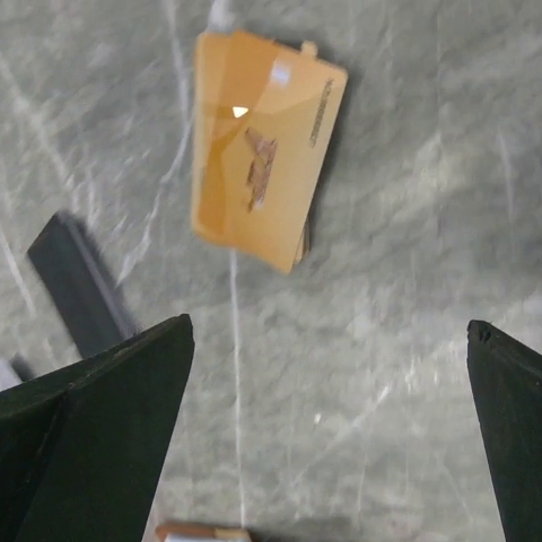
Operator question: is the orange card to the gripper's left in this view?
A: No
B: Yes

B

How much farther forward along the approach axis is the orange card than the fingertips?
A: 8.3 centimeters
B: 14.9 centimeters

A

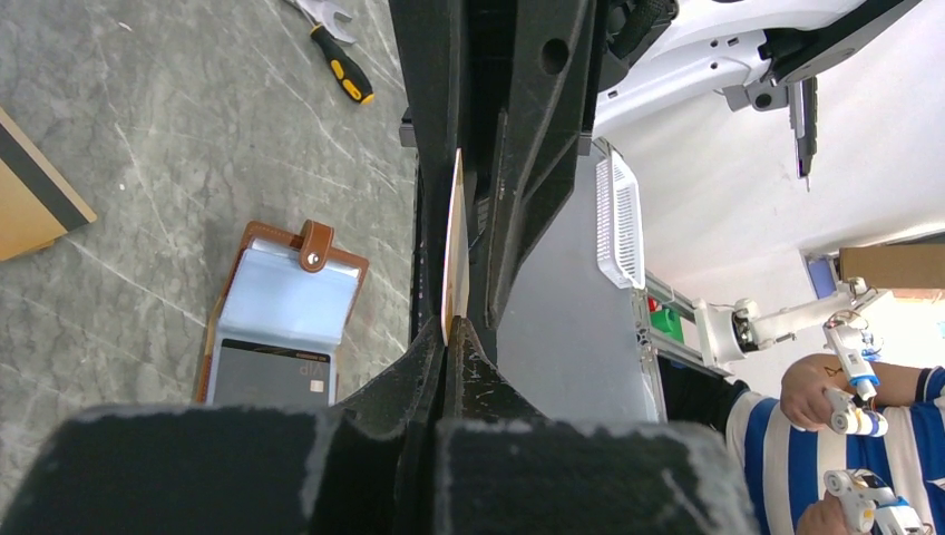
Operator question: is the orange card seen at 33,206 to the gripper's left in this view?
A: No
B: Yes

B

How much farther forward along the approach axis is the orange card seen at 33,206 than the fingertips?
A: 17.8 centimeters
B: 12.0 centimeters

B

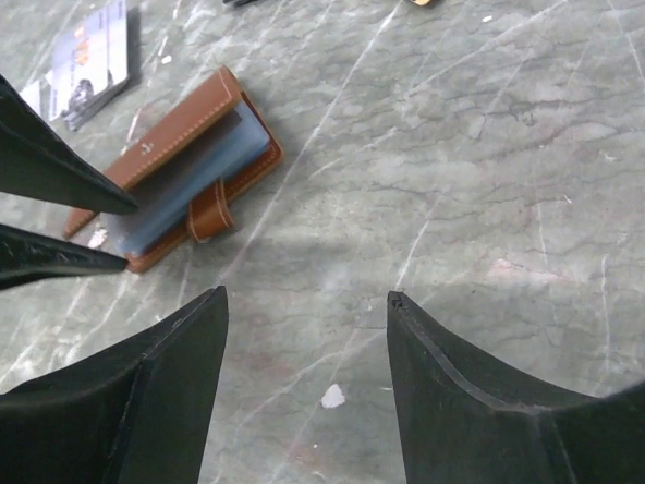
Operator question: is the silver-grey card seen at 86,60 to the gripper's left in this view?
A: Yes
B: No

A

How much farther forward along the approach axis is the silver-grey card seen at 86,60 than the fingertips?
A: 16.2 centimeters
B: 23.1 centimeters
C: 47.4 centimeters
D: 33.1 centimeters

B

